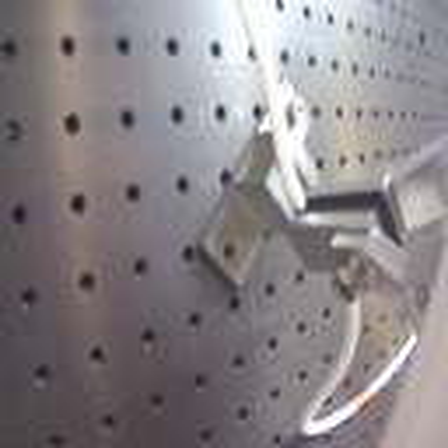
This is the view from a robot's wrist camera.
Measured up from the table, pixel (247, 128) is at 0 centimetres.
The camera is 15 centimetres above the table.
